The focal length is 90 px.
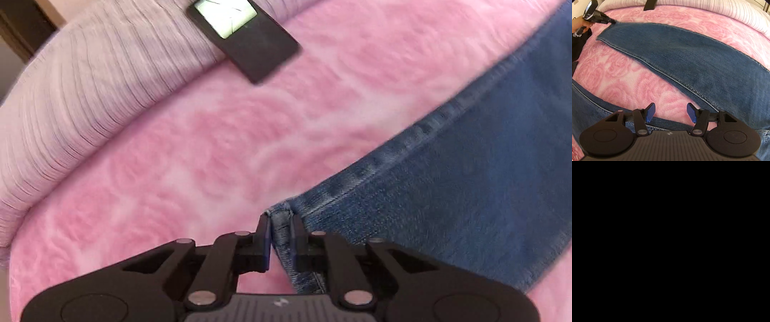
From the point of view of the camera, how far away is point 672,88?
0.184 meters

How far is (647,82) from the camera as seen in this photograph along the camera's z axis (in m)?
0.191

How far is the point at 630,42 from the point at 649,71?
0.448ft

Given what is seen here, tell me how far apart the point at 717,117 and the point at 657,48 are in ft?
0.693

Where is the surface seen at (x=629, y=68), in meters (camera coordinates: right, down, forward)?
(-0.102, -0.039, 0.208)

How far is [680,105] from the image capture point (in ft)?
0.560

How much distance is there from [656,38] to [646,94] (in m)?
0.172

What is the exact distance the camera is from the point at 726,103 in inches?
6.59

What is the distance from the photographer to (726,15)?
1.149ft

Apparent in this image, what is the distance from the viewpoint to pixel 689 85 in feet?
0.605

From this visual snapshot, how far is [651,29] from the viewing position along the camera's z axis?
10.80 inches

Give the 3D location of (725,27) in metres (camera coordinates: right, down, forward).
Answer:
(0.238, -0.254, 0.300)

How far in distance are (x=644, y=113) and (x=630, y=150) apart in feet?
0.182

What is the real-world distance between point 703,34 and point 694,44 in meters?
0.066

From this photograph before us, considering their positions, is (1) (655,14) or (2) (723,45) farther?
(1) (655,14)

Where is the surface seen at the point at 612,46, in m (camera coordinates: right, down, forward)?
(-0.205, -0.132, 0.254)

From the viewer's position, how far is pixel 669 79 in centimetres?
19.0

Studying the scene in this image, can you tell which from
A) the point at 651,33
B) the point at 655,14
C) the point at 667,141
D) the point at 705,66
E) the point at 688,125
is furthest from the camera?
the point at 655,14

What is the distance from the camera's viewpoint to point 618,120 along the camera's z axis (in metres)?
0.066

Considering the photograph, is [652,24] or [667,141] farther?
[652,24]

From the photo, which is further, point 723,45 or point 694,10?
point 694,10

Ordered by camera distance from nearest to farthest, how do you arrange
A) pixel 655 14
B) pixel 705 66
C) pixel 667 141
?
pixel 667 141
pixel 705 66
pixel 655 14

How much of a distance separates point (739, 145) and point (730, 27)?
0.471 meters
